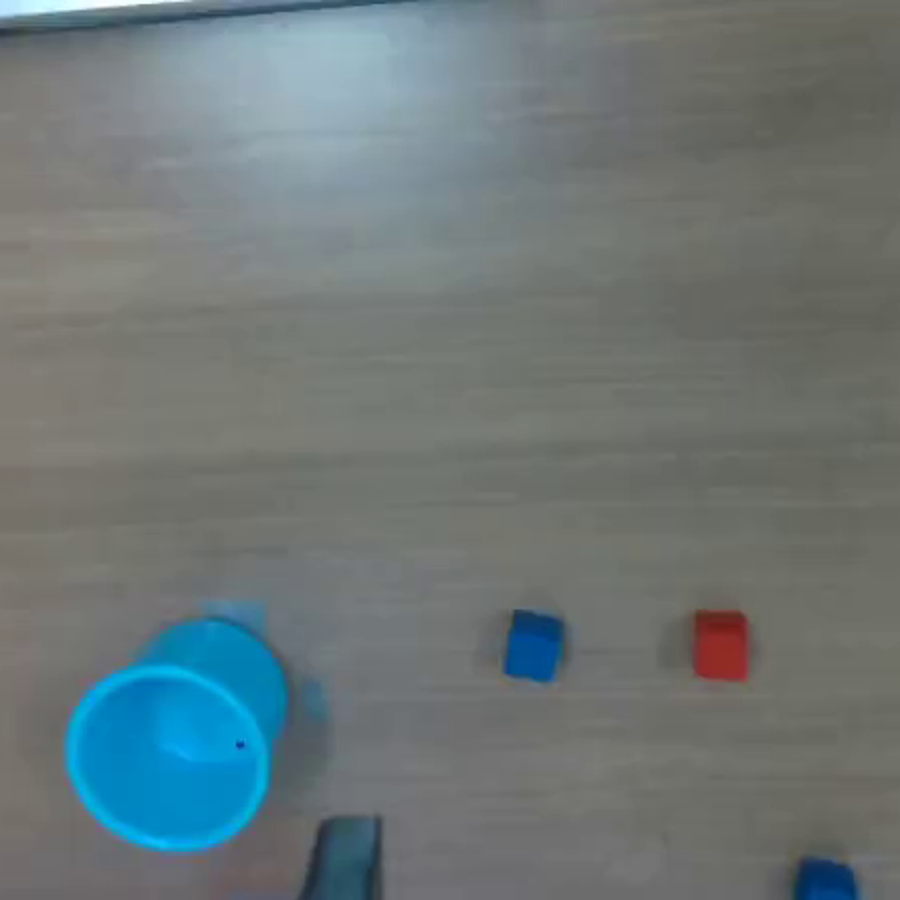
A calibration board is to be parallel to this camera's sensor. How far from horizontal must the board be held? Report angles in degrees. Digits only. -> 18
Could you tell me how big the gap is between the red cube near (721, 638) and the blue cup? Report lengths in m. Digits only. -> 0.205
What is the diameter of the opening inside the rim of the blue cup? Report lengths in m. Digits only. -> 0.092
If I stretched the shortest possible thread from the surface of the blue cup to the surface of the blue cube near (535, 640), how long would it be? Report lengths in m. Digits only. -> 0.112
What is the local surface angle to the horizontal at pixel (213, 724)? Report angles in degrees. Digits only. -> 0
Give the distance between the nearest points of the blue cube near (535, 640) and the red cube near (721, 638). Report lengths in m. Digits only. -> 0.064
